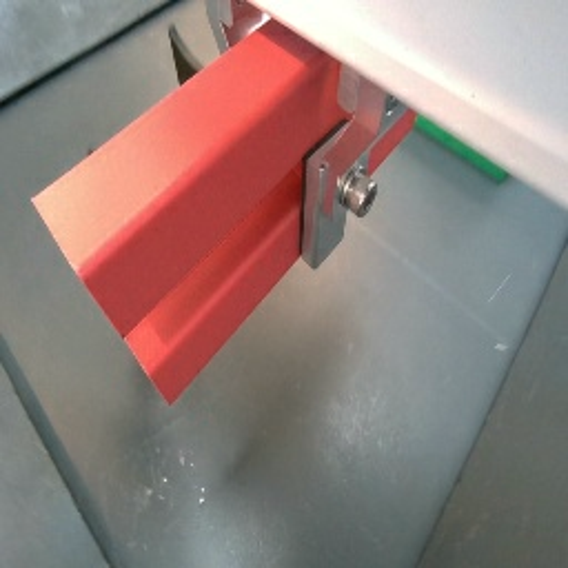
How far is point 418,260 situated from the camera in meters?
0.279

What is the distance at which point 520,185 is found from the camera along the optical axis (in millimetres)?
312

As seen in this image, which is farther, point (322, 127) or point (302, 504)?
point (302, 504)

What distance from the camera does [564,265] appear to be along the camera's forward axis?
0.259 metres

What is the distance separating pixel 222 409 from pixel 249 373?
2.5 centimetres

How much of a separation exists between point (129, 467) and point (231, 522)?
0.070 meters

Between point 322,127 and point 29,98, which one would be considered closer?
point 322,127

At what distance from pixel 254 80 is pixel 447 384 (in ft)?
0.675

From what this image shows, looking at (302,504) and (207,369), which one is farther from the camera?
(207,369)

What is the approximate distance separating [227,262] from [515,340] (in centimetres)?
22.9

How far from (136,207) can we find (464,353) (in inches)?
9.35

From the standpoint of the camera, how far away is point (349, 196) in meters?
0.124

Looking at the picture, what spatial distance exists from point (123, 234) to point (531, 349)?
258mm

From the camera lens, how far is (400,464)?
8.40 inches

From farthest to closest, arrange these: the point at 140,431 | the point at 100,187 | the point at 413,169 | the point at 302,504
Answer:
the point at 413,169 → the point at 140,431 → the point at 302,504 → the point at 100,187

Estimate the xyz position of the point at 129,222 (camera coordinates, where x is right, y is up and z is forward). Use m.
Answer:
(-0.034, 0.011, 0.081)

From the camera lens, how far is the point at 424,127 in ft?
1.113

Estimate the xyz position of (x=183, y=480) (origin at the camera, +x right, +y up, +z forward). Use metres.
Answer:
(-0.058, -0.091, 0.212)

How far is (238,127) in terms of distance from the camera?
9.3 centimetres

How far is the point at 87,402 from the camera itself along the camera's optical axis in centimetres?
23.4

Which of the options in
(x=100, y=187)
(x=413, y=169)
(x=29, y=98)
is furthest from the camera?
(x=29, y=98)

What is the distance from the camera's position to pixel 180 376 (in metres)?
0.124

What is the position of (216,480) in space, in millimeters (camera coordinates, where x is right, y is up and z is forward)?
(-38, -91, 212)
